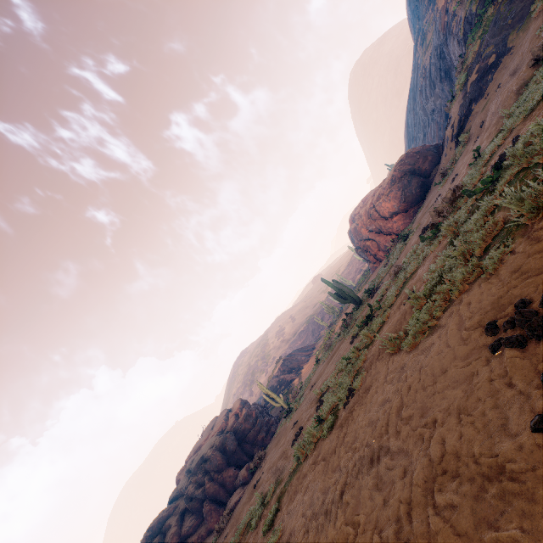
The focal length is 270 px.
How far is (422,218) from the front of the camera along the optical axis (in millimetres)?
14867

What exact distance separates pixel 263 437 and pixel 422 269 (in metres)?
17.5

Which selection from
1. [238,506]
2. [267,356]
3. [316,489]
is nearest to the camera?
[316,489]

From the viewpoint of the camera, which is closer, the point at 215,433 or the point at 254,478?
the point at 254,478

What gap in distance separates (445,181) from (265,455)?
18577 mm

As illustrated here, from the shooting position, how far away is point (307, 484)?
5516 mm

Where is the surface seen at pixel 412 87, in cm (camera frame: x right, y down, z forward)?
(2701, -3512, 5191)

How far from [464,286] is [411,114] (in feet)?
212

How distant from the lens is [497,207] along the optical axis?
193 inches

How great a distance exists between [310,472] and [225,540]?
8.26 meters

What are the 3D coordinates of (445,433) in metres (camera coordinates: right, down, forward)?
(1.60, 1.49, 2.49)

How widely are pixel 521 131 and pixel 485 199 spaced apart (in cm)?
332

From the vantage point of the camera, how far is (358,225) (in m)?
25.2

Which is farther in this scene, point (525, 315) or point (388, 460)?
point (388, 460)

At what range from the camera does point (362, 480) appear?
346 centimetres

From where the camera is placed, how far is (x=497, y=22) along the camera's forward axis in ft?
48.0

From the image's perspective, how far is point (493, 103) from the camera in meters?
12.4

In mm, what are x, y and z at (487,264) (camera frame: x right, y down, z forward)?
(2928, -98, 3682)

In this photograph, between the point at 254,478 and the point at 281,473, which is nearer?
the point at 281,473

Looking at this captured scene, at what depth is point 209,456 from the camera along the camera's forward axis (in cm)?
1839

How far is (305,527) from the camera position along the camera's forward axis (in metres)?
4.21

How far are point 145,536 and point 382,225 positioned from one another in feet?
94.3

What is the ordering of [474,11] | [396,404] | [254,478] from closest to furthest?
[396,404]
[254,478]
[474,11]
